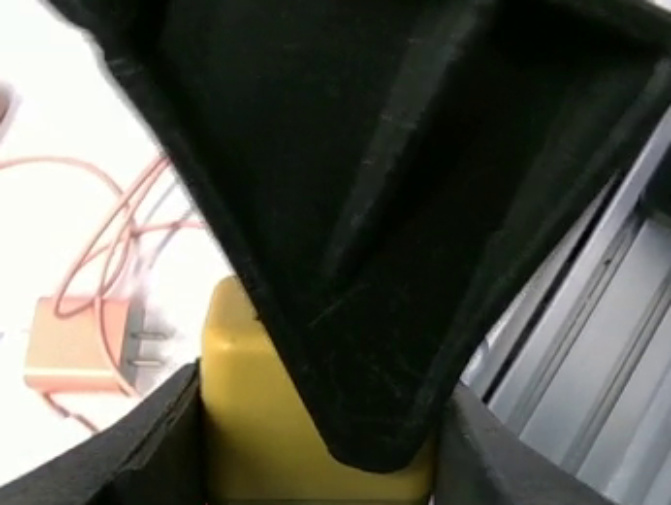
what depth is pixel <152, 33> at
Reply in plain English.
In this image, the depth of pixel <152, 33> is roughly 8.9cm.

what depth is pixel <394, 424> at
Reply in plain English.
In this image, the depth of pixel <394, 424> is roughly 11.8cm.

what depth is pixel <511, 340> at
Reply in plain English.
In this image, the depth of pixel <511, 340> is roughly 35.5cm.

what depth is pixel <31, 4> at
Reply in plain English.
In this image, the depth of pixel <31, 4> is roughly 43.8cm.

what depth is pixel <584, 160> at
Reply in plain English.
In this image, the depth of pixel <584, 160> is roughly 9.2cm.

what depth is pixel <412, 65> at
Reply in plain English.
In this image, the depth of pixel <412, 65> is roughly 9.0cm.

